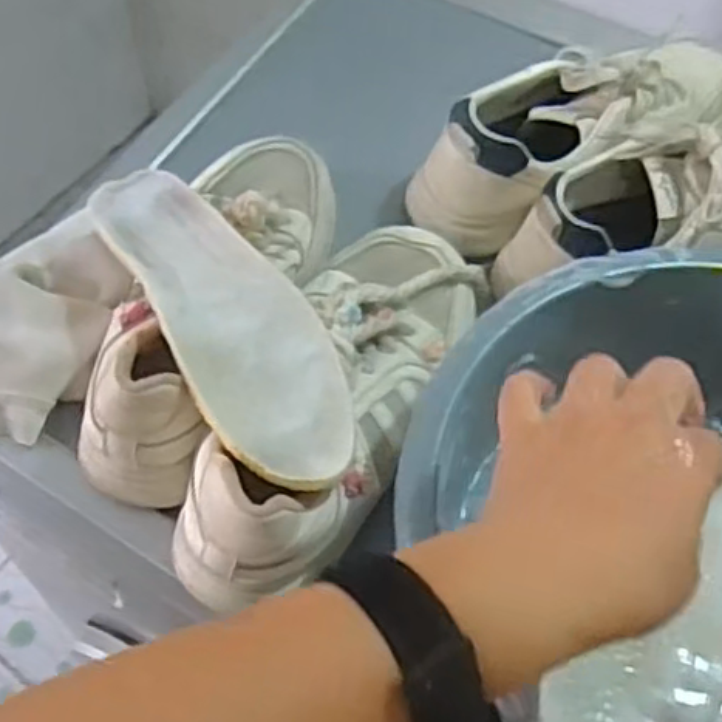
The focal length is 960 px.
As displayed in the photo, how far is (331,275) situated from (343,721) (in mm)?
338

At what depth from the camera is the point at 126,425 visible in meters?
0.480

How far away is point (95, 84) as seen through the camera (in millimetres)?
1728

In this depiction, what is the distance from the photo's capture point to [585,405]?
0.364 metres

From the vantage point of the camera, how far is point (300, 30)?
75.4 centimetres

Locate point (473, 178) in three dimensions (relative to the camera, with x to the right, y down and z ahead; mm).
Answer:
(68, -113, 602)

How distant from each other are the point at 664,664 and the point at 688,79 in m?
0.390

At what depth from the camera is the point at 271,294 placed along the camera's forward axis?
520 mm

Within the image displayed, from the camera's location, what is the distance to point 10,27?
5.150ft

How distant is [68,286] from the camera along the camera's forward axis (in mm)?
604

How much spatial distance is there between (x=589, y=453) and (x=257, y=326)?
0.227m

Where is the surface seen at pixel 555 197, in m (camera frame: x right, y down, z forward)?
(0.109, -0.092, 0.554)

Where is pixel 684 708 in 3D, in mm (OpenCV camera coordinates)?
(155, 169, 473)

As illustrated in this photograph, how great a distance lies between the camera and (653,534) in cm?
31.2

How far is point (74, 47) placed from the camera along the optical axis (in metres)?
1.676

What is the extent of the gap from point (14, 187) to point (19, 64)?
222 mm
